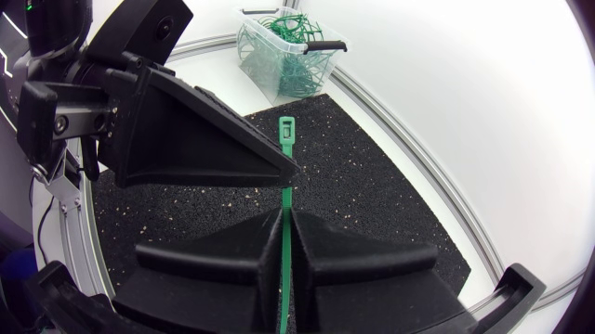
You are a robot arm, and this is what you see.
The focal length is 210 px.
1. If you stretched a string from the surface at (319, 137) straight to the surface at (185, 228), how long would it be? Reply in plain English.
The distance of the surface at (319, 137) from the surface at (185, 228) is about 31.0 cm.
2. How far back from the lens is the surface at (319, 137)? Reply in plain English.
The estimated depth of the surface at (319, 137) from the camera is 44.0 cm.
3. What's the distance from my viewpoint to the surface at (448, 253)? Reply in plain English.
Seen from the camera, the surface at (448, 253) lies at a depth of 32.5 cm.
4. Estimate depth: the surface at (264, 72). Reply in plain English.
Seen from the camera, the surface at (264, 72) lies at a depth of 45.6 cm.
5. How much distance separates the camera from the surface at (429, 54)? Reply in plain English.
The surface at (429, 54) appears at a camera distance of 37.4 cm.
6. From this vantage point, how far off is the surface at (185, 228)? Reply in plain English.
The distance between the lens and the surface at (185, 228) is 27.6 cm.
7. The surface at (345, 116) from the surface at (429, 54), distance? Reply in plain English.
Measured point to point, the surface at (345, 116) and the surface at (429, 54) are 27.1 cm apart.
8. Quick check: how far is the surface at (448, 253) from the surface at (228, 7)? Reply in plain English.
The distance separating the surface at (448, 253) and the surface at (228, 7) is roughly 90.9 cm.
